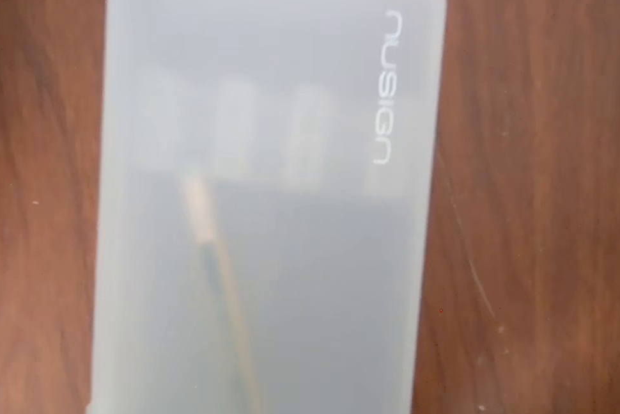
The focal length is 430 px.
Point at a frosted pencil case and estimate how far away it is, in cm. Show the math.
Position in the image: (264, 269)
Endpoints: (95, 294), (418, 310)
Apparent span = sqrt((418 - 95)**2 + (310 - 294)**2) = 323 px
Physical span ~ 8.4 cm
Distance from the camera = focal length * physical span / apparent span = 430 * 8.4 / 323 = 11.2 cm
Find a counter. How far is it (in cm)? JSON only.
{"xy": [615, 137], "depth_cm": 10.6}
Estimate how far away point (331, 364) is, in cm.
10.9
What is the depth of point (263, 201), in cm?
10.8
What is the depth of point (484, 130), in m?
0.109
